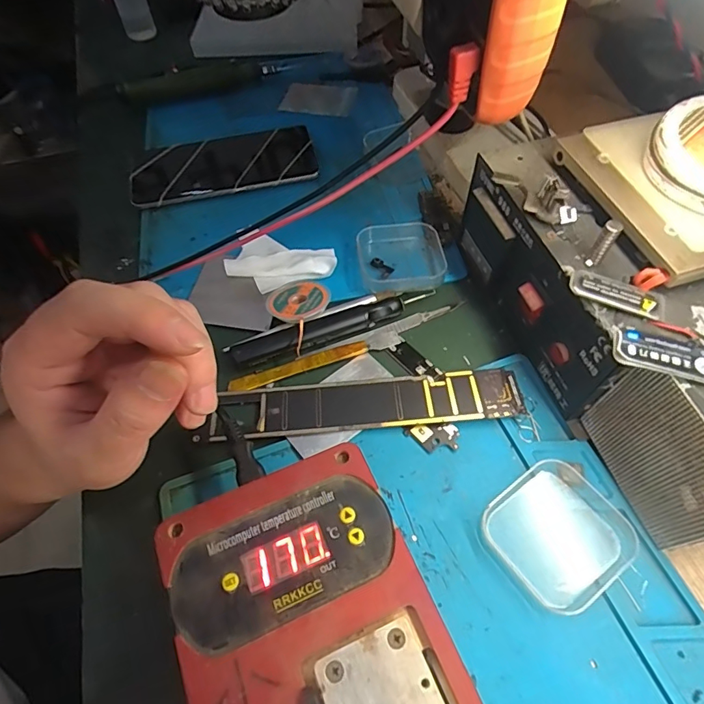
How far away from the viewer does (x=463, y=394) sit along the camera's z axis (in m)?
0.296

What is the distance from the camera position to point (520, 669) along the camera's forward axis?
0.739 ft

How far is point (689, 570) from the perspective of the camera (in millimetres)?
250

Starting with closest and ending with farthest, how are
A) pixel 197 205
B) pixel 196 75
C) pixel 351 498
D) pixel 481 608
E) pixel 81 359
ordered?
pixel 81 359 < pixel 351 498 < pixel 481 608 < pixel 197 205 < pixel 196 75

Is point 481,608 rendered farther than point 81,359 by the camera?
Yes

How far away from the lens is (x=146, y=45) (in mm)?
566

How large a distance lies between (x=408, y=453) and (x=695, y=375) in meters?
0.150

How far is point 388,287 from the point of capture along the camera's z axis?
340 mm

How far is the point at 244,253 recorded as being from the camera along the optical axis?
0.369 meters

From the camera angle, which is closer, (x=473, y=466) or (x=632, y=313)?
(x=632, y=313)

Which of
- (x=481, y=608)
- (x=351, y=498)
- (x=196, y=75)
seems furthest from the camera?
(x=196, y=75)

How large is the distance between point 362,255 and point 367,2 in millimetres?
404

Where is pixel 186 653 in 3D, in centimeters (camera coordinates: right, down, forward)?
(-6.5, 11.9, 18.3)

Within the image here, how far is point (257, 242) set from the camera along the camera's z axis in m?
0.368

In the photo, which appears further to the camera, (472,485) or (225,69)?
(225,69)

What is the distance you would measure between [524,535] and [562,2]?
0.254 meters

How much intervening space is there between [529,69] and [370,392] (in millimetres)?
193

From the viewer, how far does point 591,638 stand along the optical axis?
23.1 centimetres

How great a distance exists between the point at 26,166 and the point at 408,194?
0.812 metres

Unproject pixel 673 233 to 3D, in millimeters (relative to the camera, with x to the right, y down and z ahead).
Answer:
(163, -60, 235)

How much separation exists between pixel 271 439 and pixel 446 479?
0.108 metres

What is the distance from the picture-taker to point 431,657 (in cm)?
18.6

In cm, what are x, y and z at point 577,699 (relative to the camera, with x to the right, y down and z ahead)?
(10.6, 16.3, 21.8)
